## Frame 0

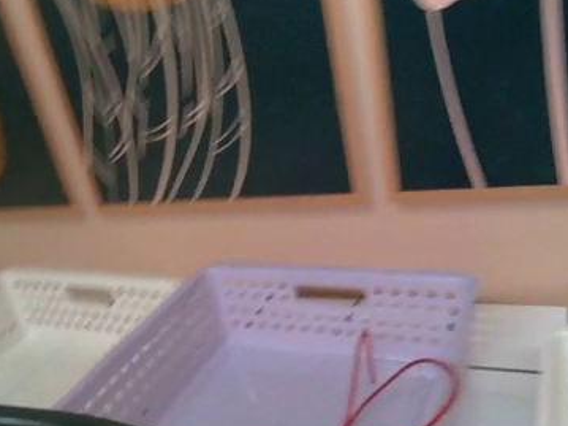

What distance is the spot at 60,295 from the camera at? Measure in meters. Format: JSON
{"estimate_m": 0.65}
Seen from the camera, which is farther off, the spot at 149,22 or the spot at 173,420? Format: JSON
{"estimate": "spot at 149,22"}
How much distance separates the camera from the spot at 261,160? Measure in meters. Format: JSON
{"estimate_m": 0.63}
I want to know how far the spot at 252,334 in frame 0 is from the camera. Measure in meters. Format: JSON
{"estimate_m": 0.59}
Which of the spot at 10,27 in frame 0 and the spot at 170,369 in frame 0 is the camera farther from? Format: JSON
{"estimate": "spot at 10,27 in frame 0"}
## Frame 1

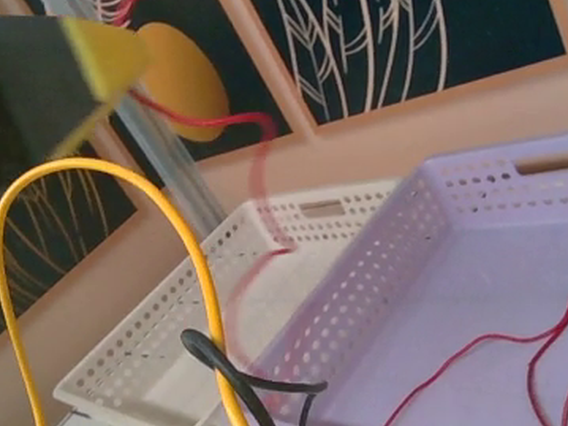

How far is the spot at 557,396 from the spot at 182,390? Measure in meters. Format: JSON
{"estimate_m": 0.38}
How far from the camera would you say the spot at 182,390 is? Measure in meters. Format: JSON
{"estimate_m": 0.65}
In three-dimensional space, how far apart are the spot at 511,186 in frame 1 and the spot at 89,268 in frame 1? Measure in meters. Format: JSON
{"estimate_m": 0.57}
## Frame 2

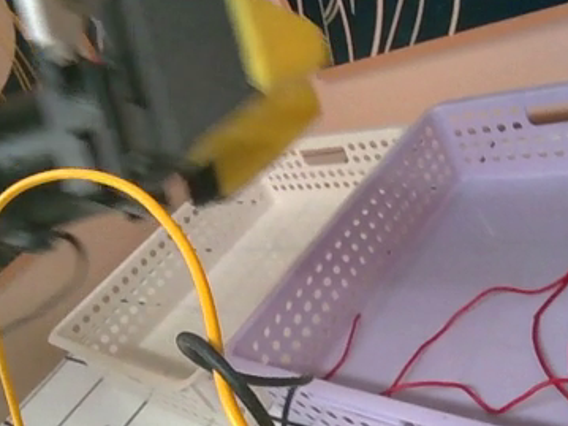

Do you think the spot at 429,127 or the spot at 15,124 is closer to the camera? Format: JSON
{"estimate": "spot at 15,124"}
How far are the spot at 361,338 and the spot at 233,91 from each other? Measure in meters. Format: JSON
{"estimate_m": 0.35}
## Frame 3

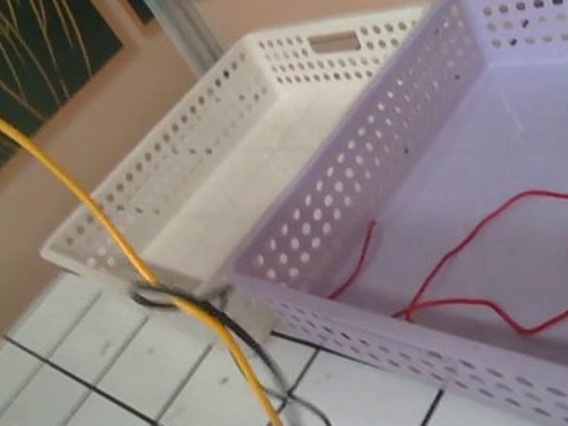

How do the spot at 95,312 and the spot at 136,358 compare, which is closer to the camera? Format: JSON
{"estimate": "spot at 136,358"}
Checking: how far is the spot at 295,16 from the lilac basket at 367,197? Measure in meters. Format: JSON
{"estimate_m": 0.40}
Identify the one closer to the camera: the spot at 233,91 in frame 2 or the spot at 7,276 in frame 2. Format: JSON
{"estimate": "spot at 233,91 in frame 2"}
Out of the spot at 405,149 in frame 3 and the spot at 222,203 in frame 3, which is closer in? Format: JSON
{"estimate": "spot at 405,149 in frame 3"}
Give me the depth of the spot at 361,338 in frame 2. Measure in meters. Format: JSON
{"estimate_m": 0.51}
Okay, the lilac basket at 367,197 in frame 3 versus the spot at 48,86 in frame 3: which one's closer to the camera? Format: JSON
{"estimate": "lilac basket at 367,197 in frame 3"}
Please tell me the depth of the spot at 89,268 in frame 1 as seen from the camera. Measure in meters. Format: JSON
{"estimate_m": 0.87}
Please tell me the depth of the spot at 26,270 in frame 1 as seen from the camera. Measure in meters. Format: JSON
{"estimate_m": 0.81}
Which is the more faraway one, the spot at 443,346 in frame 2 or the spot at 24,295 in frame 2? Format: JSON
{"estimate": "spot at 24,295 in frame 2"}
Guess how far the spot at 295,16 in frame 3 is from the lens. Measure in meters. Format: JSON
{"estimate_m": 0.80}
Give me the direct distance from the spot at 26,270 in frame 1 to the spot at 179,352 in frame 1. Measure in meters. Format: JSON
{"estimate_m": 0.26}
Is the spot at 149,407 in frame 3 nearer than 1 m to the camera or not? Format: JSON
{"estimate": true}
